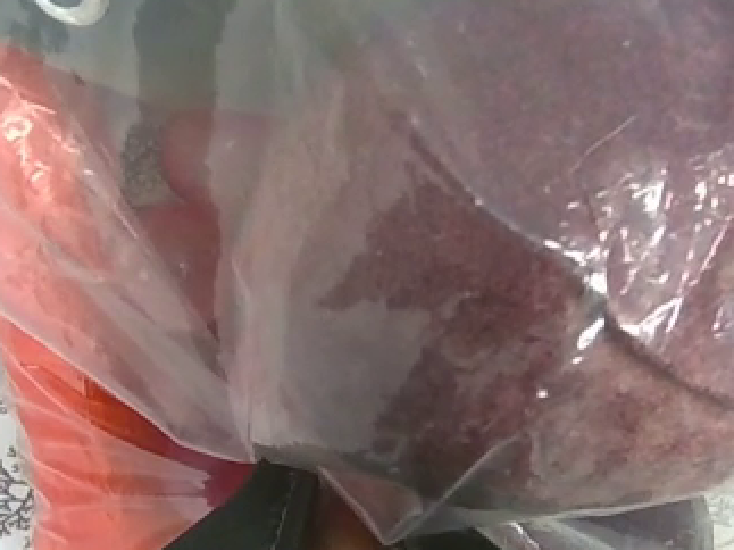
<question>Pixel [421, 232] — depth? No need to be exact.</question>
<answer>4 inches</answer>
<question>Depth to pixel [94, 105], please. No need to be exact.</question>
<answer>5 inches</answer>
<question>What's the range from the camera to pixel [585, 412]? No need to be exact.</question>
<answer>4 inches</answer>
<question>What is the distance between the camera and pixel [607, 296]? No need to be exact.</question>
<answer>4 inches</answer>
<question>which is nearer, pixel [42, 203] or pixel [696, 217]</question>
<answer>Pixel [696, 217]</answer>
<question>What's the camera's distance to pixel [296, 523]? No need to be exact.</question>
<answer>4 inches</answer>
